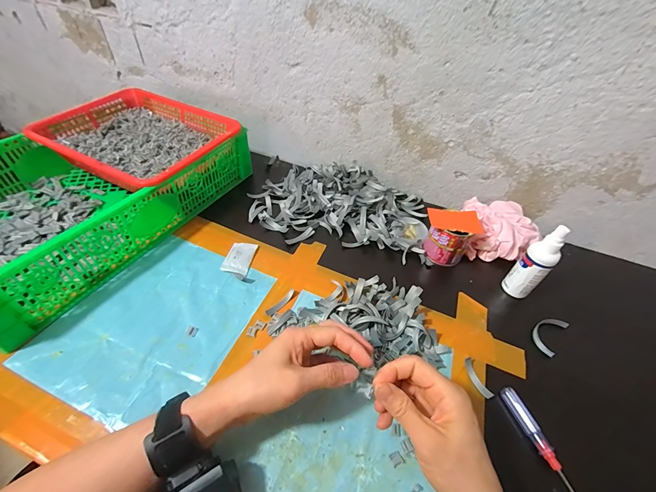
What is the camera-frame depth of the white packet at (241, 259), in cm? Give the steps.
Edges: (253, 243), (239, 278)
Physical size parallel to the image plane ≈ 5.9 cm
Apparent size = √((253 - 239)² + (278 - 243)²) = 38 px
Focal length ≈ 300 px
Depth = focal length · physical size / apparent size = 300 · 5.9 / 38 = 46.6 cm
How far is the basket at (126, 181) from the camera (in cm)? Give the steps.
Edges: (23, 133), (241, 127)
Physical size parallel to the image plane ≈ 40.4 cm
Apparent size = √((241 - 23)² + (133 - 127)²) = 218 px
Depth = focal length · physical size / apparent size = 300 · 40.4 / 218 = 55.6 cm
